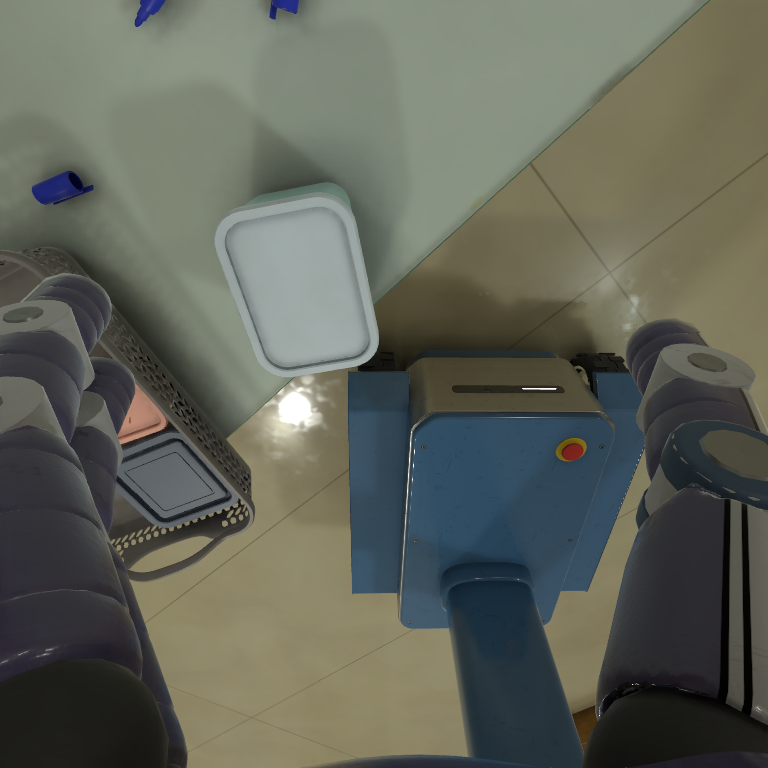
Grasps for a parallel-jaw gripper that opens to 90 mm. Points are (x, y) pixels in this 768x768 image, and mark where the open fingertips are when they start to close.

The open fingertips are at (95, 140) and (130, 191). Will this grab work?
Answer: No

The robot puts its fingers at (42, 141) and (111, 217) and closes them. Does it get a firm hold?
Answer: Yes

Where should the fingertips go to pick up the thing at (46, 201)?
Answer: [[50, 159], [84, 210]]

